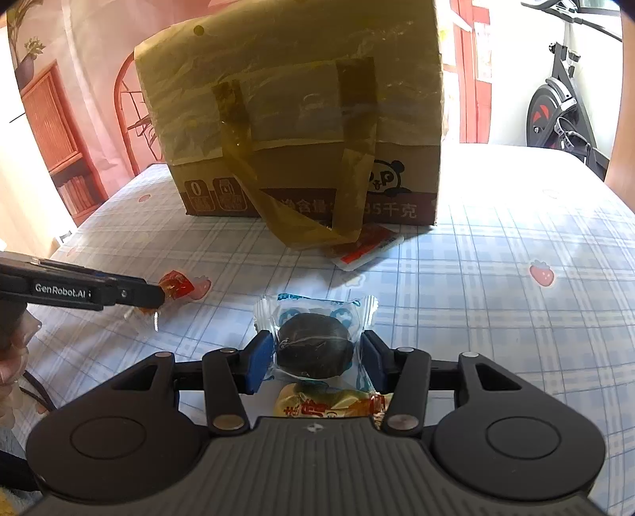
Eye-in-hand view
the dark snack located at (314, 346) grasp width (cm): 3.5
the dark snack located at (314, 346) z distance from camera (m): 0.128
